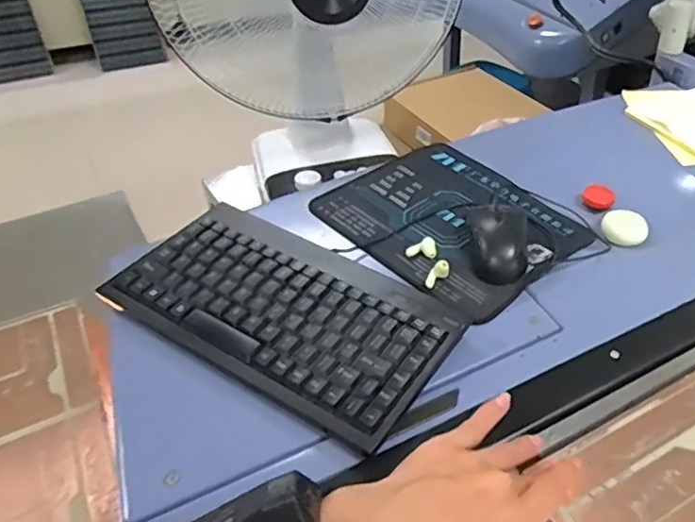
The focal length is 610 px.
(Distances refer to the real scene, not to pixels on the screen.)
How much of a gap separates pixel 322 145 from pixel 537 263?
727mm

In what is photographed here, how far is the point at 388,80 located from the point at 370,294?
654 mm

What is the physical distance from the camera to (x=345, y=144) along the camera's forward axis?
1223 millimetres

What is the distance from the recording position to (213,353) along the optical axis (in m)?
0.521

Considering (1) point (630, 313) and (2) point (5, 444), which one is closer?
(1) point (630, 313)

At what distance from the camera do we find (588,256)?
1.963ft

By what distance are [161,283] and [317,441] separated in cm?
20.9

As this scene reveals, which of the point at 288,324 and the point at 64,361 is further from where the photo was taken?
the point at 64,361

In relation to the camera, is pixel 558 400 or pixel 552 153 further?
pixel 552 153

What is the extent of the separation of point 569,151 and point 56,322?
2.366 ft

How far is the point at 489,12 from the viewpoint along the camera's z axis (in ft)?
4.870

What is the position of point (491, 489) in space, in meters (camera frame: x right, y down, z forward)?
(0.085, 0.131, 0.356)

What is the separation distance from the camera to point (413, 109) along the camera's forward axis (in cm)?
129.8

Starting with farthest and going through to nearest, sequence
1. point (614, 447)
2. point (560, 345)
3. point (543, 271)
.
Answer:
point (543, 271), point (560, 345), point (614, 447)

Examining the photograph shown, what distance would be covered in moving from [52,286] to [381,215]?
70.0 cm

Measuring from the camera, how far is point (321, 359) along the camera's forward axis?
499 mm

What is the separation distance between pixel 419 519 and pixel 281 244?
1.043 ft

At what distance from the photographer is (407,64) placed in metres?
1.057

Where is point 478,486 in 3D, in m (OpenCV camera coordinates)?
(0.077, 0.129, 0.355)

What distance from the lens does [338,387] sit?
18.86 inches

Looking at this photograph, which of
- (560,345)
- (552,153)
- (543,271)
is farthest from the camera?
(552,153)

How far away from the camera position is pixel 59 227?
114.7 cm

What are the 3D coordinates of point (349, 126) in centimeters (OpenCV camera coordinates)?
(0.8, -26.9, 122.4)
